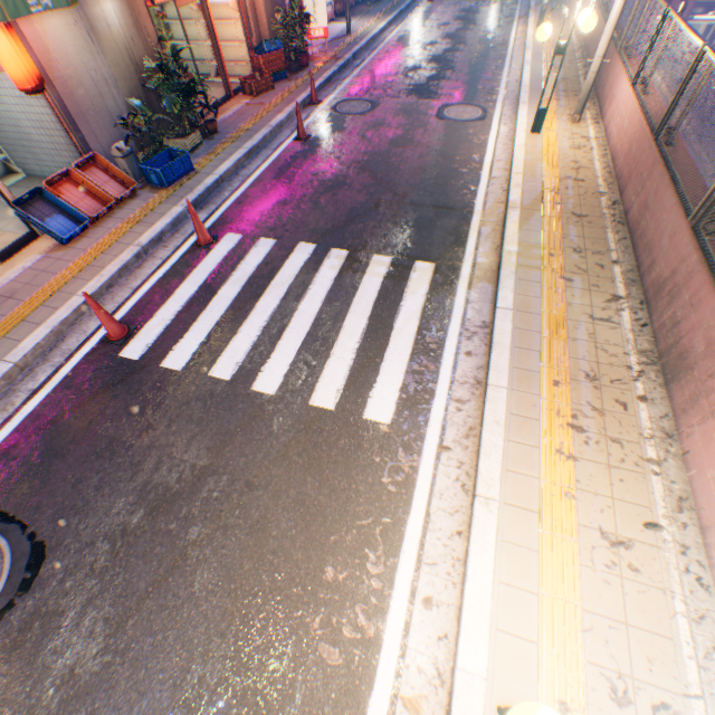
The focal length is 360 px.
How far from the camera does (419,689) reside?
9.45 ft

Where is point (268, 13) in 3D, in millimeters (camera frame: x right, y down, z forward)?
(-2838, -10976, 11422)

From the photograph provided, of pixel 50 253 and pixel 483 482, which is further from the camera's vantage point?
pixel 50 253

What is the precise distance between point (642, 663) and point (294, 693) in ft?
9.03

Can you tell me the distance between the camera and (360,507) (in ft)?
12.4

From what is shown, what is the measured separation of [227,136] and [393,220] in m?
5.73

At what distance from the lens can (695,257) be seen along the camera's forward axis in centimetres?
414

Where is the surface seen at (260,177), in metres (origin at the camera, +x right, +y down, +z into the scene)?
(-2.28, -4.25, 8.42)

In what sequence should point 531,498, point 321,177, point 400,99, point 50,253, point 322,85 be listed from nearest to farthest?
point 531,498
point 50,253
point 321,177
point 400,99
point 322,85

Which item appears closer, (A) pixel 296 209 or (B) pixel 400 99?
(A) pixel 296 209

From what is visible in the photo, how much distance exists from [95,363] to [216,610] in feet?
12.6

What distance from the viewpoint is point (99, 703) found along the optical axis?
293cm

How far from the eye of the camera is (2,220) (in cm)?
735

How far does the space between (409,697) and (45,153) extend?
11.4 meters

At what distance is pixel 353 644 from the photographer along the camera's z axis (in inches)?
122

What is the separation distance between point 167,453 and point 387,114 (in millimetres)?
10743

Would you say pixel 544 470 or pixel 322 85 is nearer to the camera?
pixel 544 470

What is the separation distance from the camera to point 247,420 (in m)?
4.47

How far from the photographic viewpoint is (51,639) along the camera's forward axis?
126 inches

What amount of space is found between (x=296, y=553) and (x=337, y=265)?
449 cm

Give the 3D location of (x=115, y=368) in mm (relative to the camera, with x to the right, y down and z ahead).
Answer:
(-3444, 151, 5090)

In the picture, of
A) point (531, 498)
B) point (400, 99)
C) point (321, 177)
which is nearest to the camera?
point (531, 498)

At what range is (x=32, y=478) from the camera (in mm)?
4141
